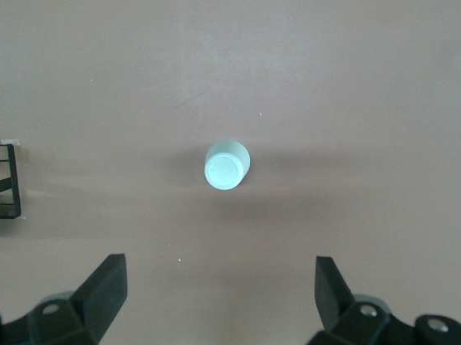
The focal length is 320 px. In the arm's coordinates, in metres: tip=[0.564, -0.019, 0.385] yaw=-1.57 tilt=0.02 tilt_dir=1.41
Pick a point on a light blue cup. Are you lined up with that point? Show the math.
Light blue cup: at (228, 162)
Going straight down, the gripper lands at: (240, 164)
Offset right in the image: about -0.018 m
Offset up in the image: about 0.005 m
Image right, in the arm's axes = (cos(yaw), sin(yaw)) = (cos(-1.57), sin(-1.57)) = (0.001, -1.000)
Image up, in the arm's axes = (-sin(yaw), cos(yaw)) = (1.000, 0.001)
Move = offset right * image right + offset up * image up = -0.018 * (0.001, -1.000) + 0.005 * (1.000, 0.001) = (0.005, 0.018) m
Target = tip + move = (0.564, -0.019) + (0.005, 0.018) = (0.569, -0.001) m
Distance to move = sqrt(0.005^2 + 0.018^2) = 0.019 m
Lined up (within 0.02 m)? 0.019 < 0.02, so yes
